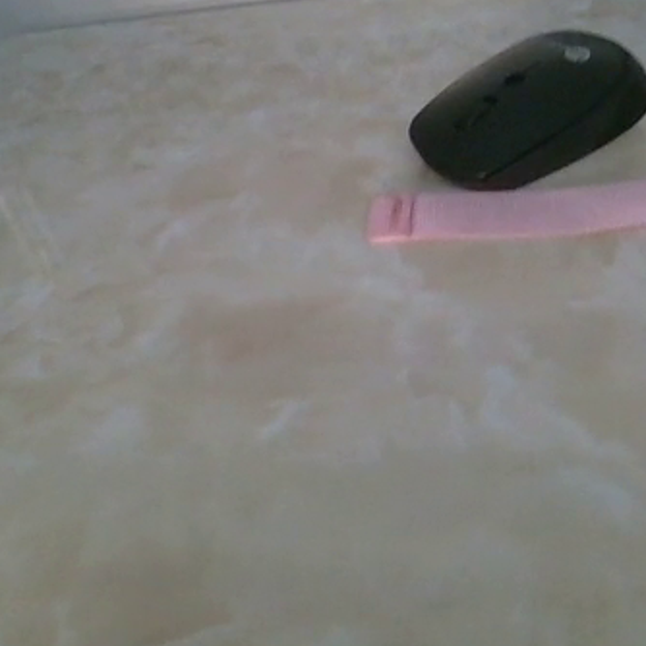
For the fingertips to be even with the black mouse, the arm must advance 8.0 inches.
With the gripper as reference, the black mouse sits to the right.
